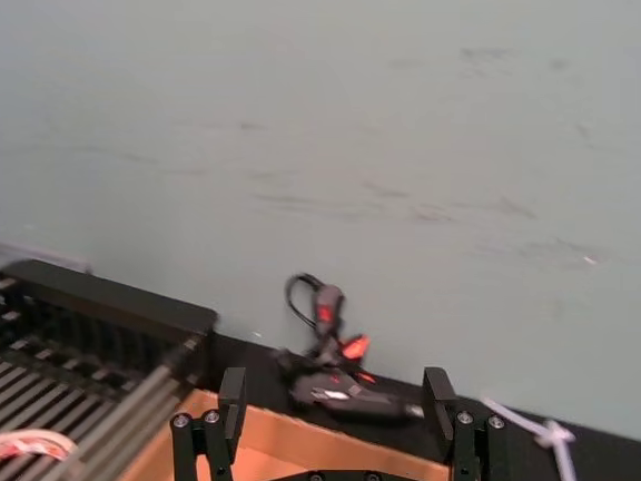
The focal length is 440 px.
Q: How far does the camera sit from pixel (407, 272)? I need it in inches.
A: approx. 14.4 inches
Q: How far does the camera sit from pixel (594, 58)? I need it in inches.
A: approx. 10.7 inches
Q: How far does the camera sit from pixel (67, 327)? I need it in inches.
A: approx. 15.1 inches
Q: How far does the camera sit from pixel (640, 227)? I need it in inches.
A: approx. 11.7 inches
Q: How far does the camera sit from pixel (356, 272)? I need it in inches.
A: approx. 15.0 inches
Q: How far does the camera sit from pixel (574, 69)? I need it in inches.
A: approx. 11.0 inches
